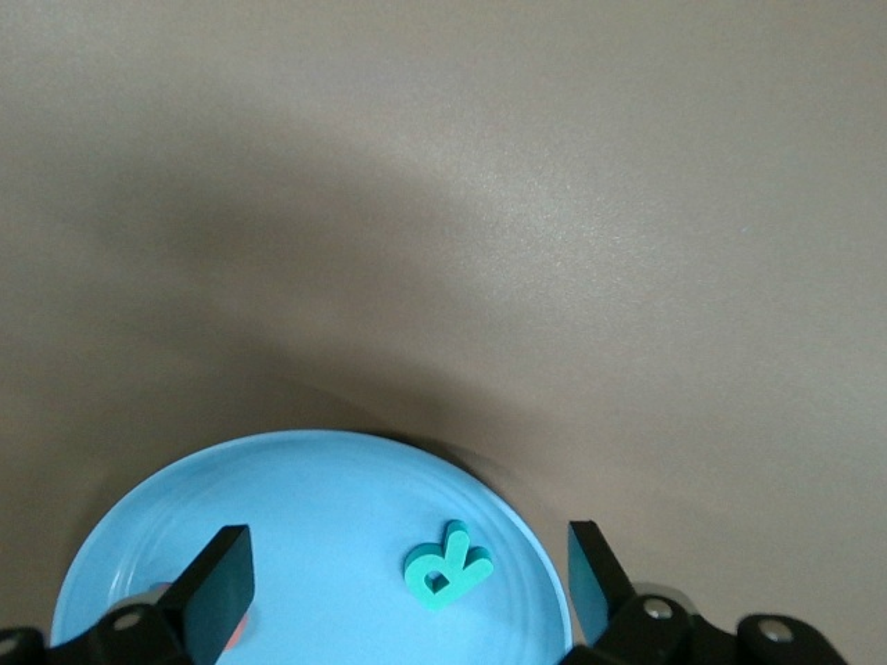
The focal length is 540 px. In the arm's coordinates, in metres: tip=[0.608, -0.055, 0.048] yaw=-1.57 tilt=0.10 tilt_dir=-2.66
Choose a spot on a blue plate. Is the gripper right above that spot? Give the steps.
Blue plate: at (337, 506)
Spot straight below the gripper: (411, 468)
Offset right in the image ≈ -0.030 m
Offset up in the image ≈ -0.019 m
Image right, in the arm's axes = (cos(yaw), sin(yaw)) = (cos(-1.57), sin(-1.57)) = (0.001, -1.000)
Image up, in the arm's axes = (-sin(yaw), cos(yaw)) = (1.000, 0.001)
Move = offset right × image right + offset up × image up = -0.030 × (0.001, -1.000) + (-0.019) × (1.000, 0.001) = (-0.019, 0.030) m
Target = tip + move = (0.608, -0.055) + (-0.019, 0.030) = (0.589, -0.025) m
Length of the move = √((-0.019)² + 0.030²) = 0.036 m
Lined up (within 0.02 m)? 0.036 ≥ 0.02, so no
